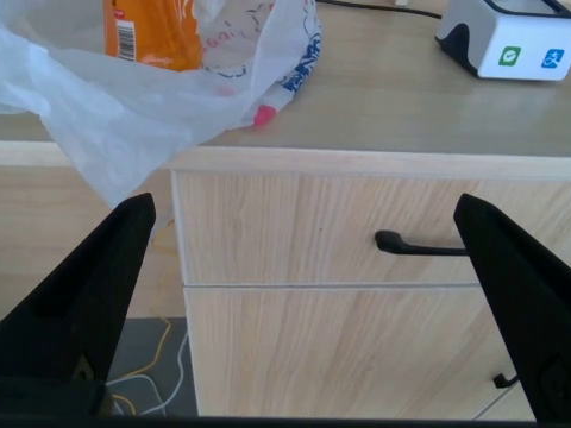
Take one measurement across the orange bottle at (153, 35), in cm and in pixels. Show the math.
True size ~ 6.1 cm
Endpoints: (106, 35), (198, 35)
Size in pixels = 198 - 106 = 92 px
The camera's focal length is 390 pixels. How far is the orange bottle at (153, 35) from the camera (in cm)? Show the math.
Distance from the camera = focal length * true size / size in pixels = 390 * 6.1 / 92 = 25.9 cm
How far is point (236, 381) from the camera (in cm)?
49.4
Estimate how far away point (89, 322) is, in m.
0.084
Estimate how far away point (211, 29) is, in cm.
29.9
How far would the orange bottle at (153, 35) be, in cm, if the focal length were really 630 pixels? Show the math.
Distance from the camera = focal length * true size / size in pixels = 630 * 6.1 / 92 = 41.8 cm
